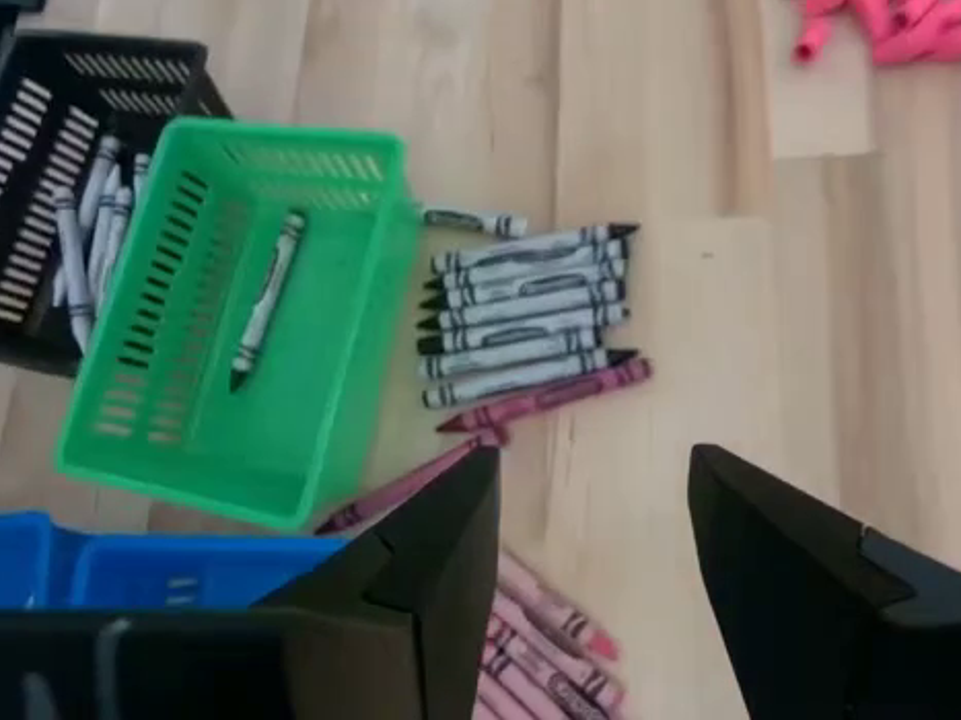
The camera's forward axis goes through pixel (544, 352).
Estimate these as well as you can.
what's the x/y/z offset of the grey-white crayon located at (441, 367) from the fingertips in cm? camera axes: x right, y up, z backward (-5.1, 1.3, -17.5)
